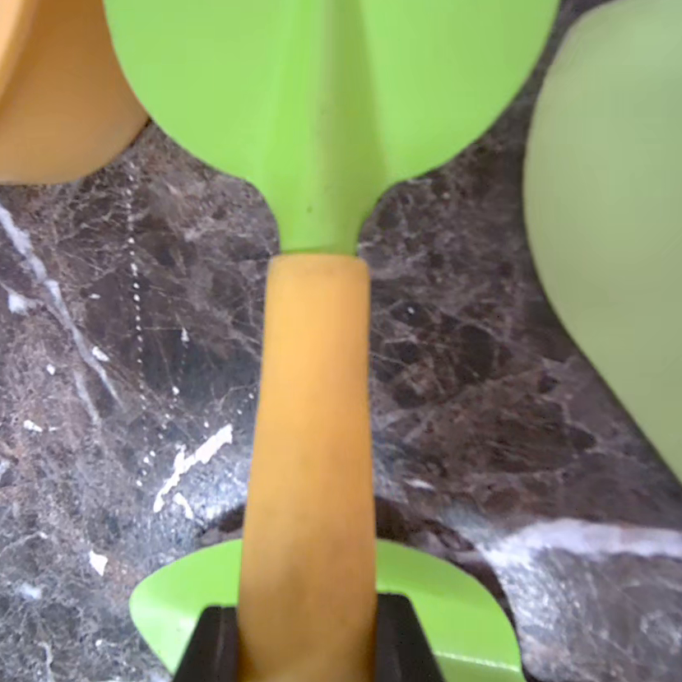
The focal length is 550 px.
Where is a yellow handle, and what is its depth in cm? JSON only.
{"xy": [306, 586], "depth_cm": 7.1}
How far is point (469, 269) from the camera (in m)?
0.134
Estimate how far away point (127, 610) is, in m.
0.179
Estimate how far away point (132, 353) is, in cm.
17.1
